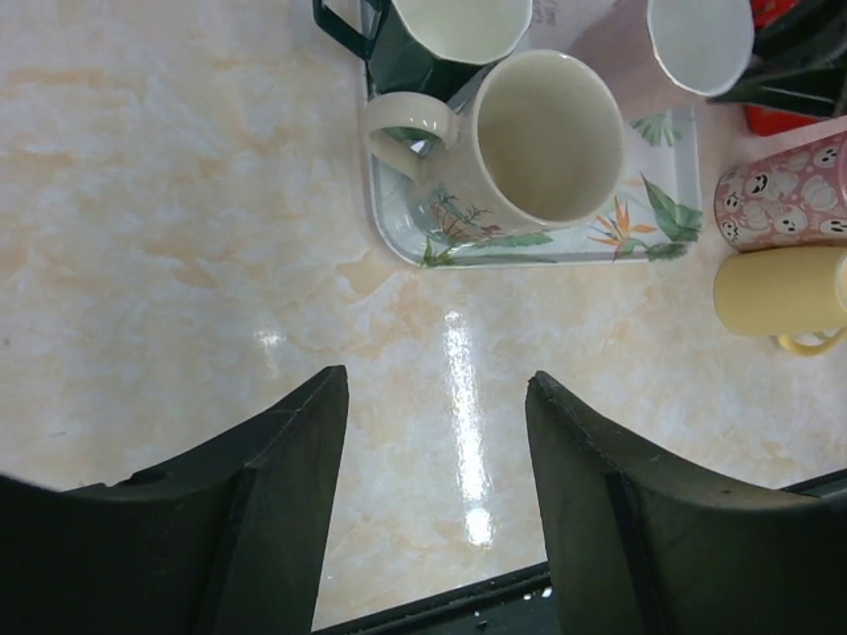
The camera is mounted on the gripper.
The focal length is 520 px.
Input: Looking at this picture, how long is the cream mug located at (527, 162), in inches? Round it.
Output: I'd say 5 in.
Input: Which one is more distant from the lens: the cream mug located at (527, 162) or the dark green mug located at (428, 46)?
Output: The cream mug.
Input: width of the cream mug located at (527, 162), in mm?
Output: Best guess: 76 mm.
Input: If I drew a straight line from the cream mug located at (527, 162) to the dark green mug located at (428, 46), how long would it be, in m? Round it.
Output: Roughly 0.11 m in a straight line.
